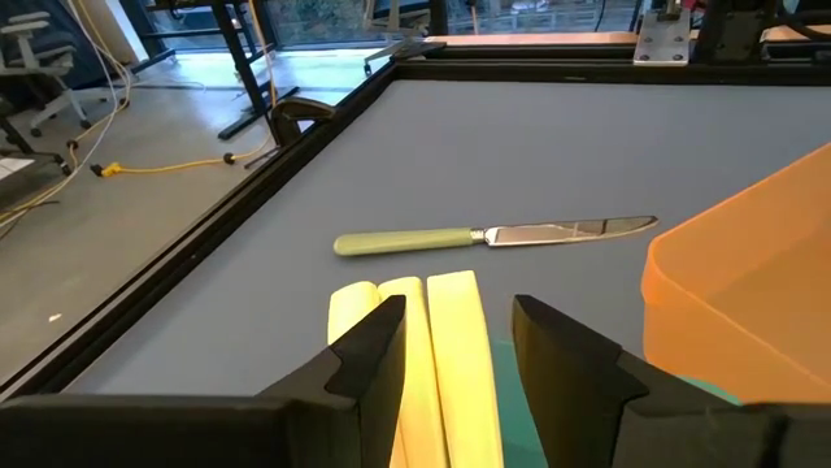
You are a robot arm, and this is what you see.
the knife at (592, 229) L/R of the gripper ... right
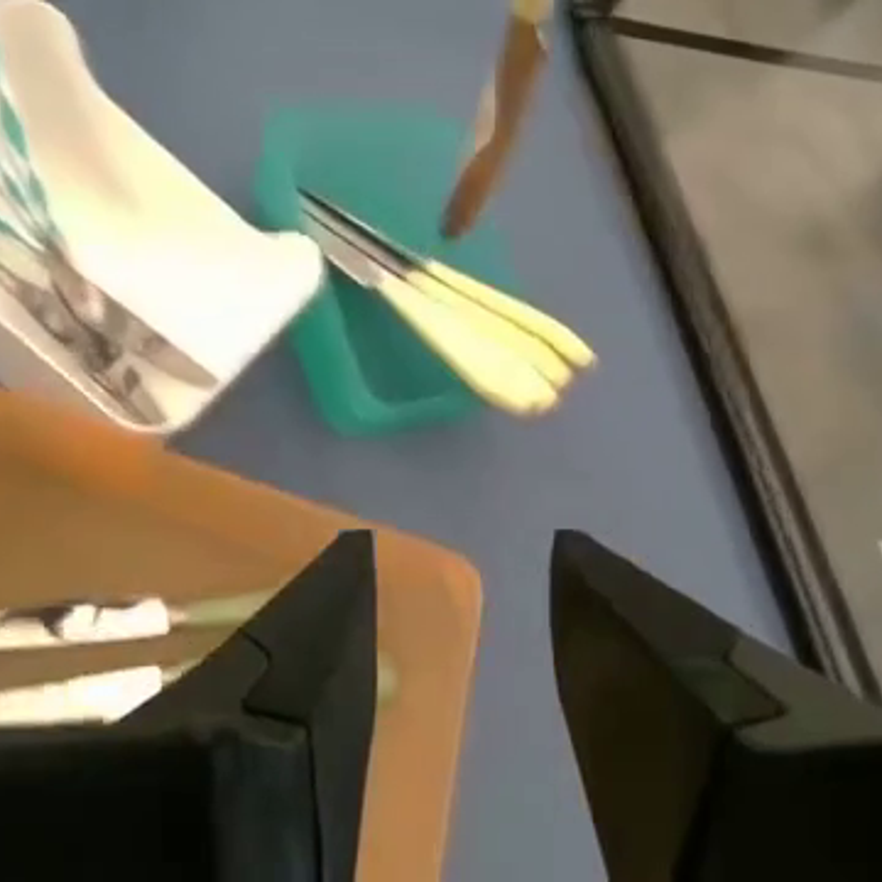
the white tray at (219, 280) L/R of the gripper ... left
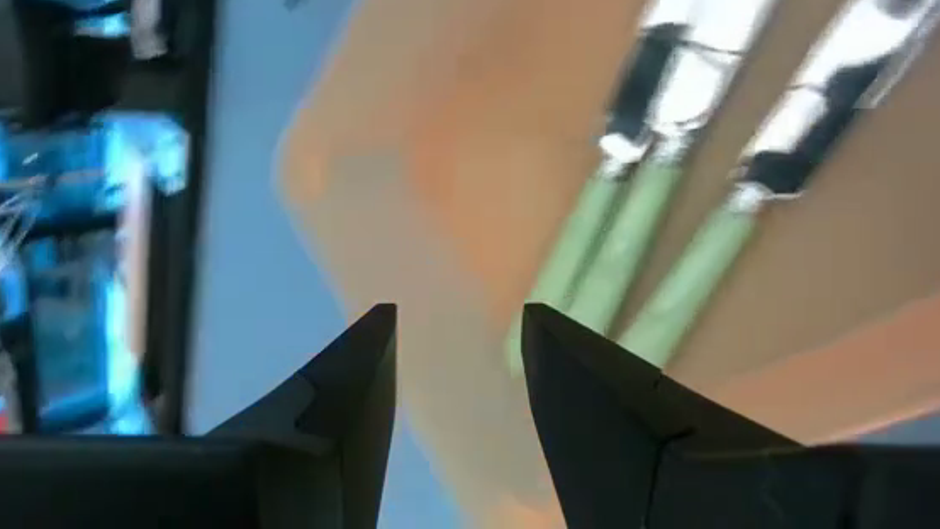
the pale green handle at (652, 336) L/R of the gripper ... right
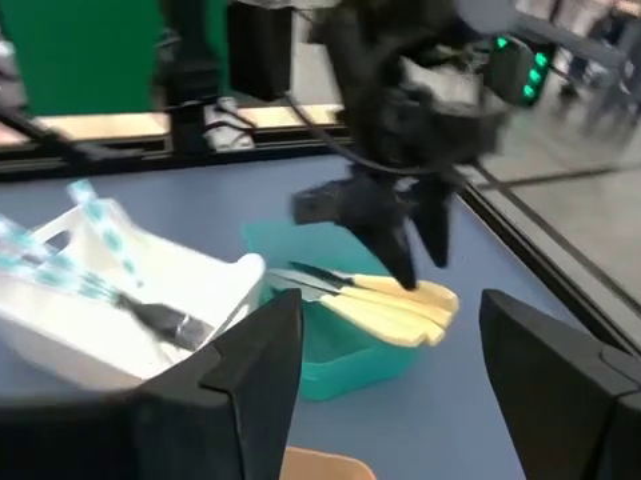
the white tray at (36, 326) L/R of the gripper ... left
